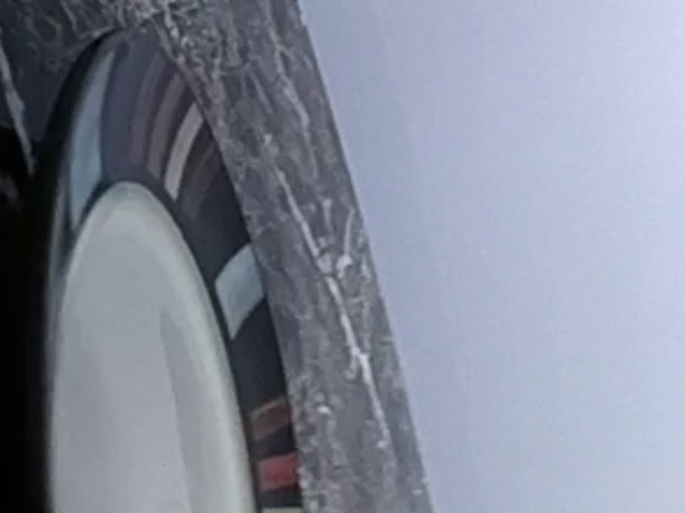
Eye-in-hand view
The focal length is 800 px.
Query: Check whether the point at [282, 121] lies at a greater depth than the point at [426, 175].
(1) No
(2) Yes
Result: 1
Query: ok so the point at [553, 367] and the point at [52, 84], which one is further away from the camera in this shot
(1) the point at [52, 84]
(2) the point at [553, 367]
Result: 2
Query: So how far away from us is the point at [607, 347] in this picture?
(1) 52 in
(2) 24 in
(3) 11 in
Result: 2
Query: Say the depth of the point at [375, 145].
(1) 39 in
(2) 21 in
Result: 2
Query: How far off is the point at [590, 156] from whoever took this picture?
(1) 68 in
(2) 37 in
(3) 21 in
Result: 3
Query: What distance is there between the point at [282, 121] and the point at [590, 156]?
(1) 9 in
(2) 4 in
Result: 1
